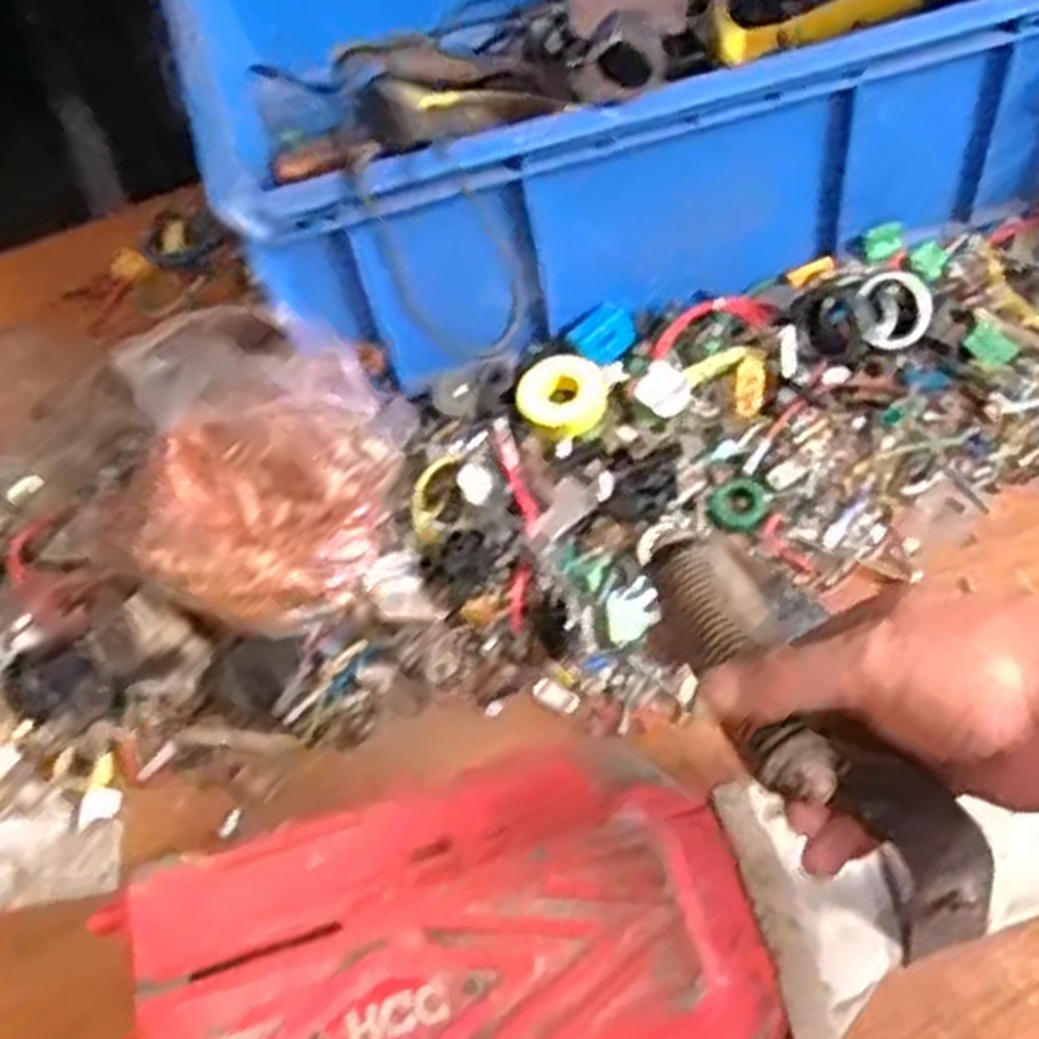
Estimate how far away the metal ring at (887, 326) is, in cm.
71.0
